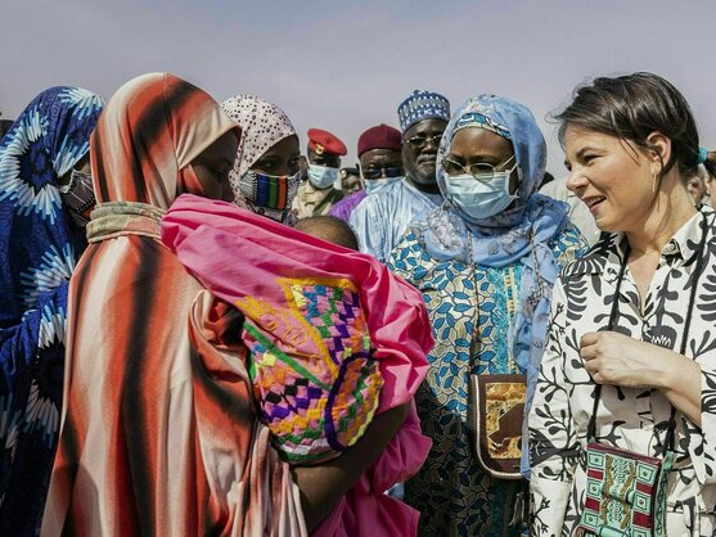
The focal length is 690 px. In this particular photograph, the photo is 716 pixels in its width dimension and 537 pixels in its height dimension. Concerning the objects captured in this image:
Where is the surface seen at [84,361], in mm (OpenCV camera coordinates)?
(-594, 203, 1525)

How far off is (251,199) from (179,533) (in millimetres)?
1733

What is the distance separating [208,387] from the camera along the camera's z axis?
153cm

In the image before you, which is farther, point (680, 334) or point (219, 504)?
point (680, 334)

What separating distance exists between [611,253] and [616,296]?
165 millimetres

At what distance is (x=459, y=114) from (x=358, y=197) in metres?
3.26

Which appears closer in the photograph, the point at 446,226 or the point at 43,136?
the point at 43,136

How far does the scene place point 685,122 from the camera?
194 centimetres

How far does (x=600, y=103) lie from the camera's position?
1987 mm

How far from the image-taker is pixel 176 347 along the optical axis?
1518mm

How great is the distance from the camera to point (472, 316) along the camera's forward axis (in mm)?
2775

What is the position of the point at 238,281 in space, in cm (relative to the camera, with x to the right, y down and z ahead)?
(-26, 3, 152)

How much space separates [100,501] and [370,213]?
3258 millimetres

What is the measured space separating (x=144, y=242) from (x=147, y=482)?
530mm

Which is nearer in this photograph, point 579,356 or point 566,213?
point 579,356

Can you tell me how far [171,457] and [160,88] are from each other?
92 cm

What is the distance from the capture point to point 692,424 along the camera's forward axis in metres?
1.77

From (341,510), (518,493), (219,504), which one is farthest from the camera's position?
(518,493)

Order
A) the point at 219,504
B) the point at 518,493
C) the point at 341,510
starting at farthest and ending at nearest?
the point at 518,493
the point at 341,510
the point at 219,504

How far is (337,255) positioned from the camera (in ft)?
5.36

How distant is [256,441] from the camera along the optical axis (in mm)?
1549

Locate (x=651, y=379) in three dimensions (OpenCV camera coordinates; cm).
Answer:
(75, 29, 173)

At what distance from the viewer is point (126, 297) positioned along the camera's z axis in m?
1.52
